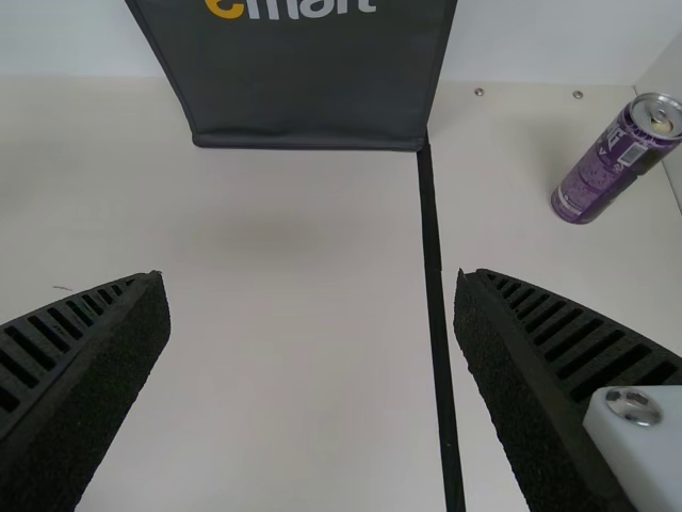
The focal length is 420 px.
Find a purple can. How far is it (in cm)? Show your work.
Position in the image: (607, 172)
Opposite edges: (599, 137), (637, 176)
Size in the image = √((637 - 599)² + (176 - 137)²) = 54 px
Physical size ≈ 5.2 cm
Depth = focal length × physical size / size in the image = 420 × 5.2 / 54 = 40.4 cm
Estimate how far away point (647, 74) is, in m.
0.57
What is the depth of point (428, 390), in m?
0.42
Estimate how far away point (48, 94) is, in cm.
56.2
